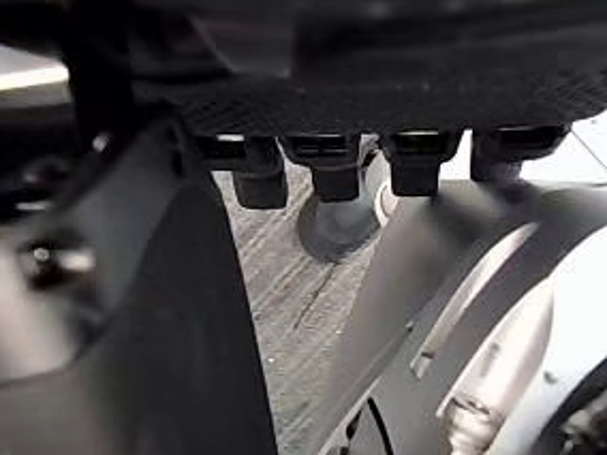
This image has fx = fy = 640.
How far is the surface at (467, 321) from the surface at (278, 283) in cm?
49.7 centimeters

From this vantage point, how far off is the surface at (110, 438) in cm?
4.8 centimeters

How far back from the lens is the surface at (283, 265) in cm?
60.8 centimeters

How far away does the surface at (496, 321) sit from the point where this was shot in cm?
11.0 centimeters

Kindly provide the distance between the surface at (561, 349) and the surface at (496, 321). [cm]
1.4 centimeters

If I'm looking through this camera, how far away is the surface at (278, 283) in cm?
61.0 centimeters

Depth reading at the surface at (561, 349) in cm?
9.8 centimeters

